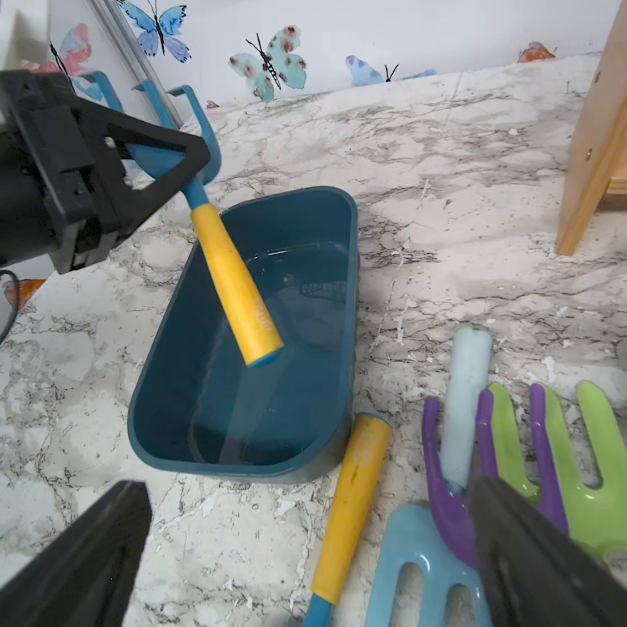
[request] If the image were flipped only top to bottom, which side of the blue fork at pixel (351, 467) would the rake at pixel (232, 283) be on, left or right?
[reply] left
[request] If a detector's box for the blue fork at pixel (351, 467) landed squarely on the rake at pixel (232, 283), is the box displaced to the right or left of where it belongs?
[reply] left
